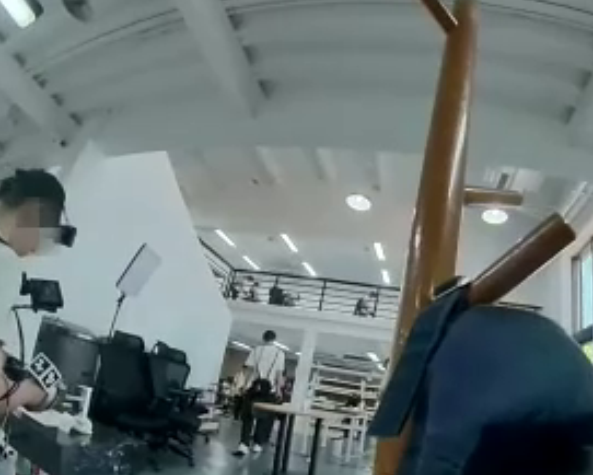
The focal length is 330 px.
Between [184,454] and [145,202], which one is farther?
[145,202]

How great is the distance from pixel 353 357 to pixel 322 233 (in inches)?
104.99

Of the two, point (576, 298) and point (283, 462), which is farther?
point (576, 298)

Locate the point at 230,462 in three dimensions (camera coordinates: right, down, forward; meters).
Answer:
(-0.948, 2.548, 3.512)

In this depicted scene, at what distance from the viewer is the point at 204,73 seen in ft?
7.360

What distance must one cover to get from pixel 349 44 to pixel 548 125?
1167 mm

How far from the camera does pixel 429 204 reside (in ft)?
0.653

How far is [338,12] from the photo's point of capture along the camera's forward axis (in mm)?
1590

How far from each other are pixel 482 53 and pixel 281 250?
243.73 inches

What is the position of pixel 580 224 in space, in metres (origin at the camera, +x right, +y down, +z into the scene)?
(4.760, -0.482, 4.362)

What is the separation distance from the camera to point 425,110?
1.780m

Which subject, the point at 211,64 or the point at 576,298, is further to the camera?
the point at 576,298

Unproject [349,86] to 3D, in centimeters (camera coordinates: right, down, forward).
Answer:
(26.4, -90.0, 196.4)

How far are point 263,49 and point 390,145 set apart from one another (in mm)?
915

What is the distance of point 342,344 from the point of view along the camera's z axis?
6696mm

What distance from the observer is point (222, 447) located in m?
4.236

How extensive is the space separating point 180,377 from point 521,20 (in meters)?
4.724

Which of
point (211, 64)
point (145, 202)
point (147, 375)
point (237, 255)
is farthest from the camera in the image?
point (237, 255)

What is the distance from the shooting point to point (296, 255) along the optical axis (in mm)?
7278

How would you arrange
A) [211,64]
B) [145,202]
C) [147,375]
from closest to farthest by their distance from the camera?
[211,64]
[147,375]
[145,202]

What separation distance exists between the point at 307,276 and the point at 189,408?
3817 mm

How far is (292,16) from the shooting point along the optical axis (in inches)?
66.80

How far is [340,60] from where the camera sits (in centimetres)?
182.7
